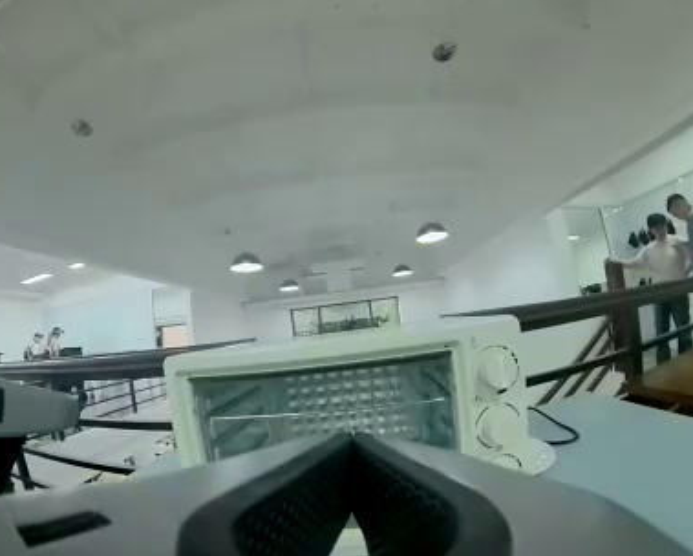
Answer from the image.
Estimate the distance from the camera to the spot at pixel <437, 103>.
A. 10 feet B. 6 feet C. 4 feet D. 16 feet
A
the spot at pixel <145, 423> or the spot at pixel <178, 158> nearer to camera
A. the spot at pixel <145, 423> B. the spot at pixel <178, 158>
A
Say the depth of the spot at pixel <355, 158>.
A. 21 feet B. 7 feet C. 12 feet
C
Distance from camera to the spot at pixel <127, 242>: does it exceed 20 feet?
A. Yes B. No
B
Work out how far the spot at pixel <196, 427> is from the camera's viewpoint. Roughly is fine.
1 foot
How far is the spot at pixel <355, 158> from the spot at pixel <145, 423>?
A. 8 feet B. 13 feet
B
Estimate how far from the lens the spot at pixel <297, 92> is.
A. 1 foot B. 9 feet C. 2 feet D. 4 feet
B
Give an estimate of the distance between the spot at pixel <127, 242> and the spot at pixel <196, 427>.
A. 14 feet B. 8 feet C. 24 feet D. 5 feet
A
